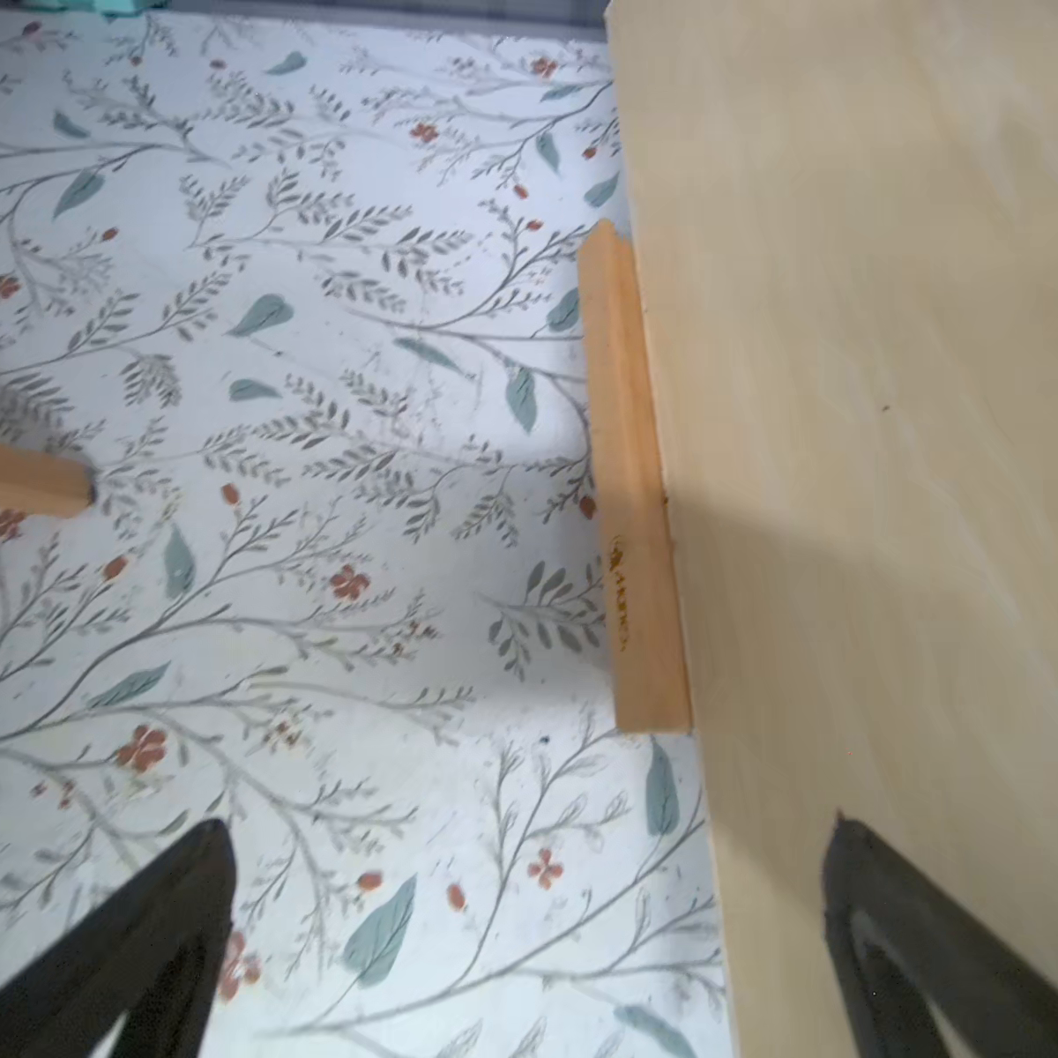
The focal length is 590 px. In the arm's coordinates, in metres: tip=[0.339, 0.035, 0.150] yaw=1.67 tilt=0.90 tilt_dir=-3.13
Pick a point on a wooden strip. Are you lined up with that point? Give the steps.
Wooden strip: pixel (643, 611)
Where the gripper would land if lowered vertically: (496, 833)
Offset right in the image ≈ 0.044 m
Offset up in the image ≈ 0.065 m
Image right, in the arm's axes = (cos(yaw), sin(yaw)) = (cos(1.67), sin(1.67)) = (-0.099, 0.995)
Image up, in the arm's axes = (-sin(yaw), cos(yaw)) = (-0.995, -0.099)
Move = offset right × image right + offset up × image up = 0.044 × (-0.099, 0.995) + 0.065 × (-0.995, -0.099) = (-0.069, 0.037) m
New position = tip + move = (0.339, 0.035) + (-0.069, 0.037) = (0.270, 0.072) m
Length of the move = √((-0.069)² + 0.037²) = 0.078 m
Lined up (within 0.02 m)? 0.078 ≥ 0.02, so no
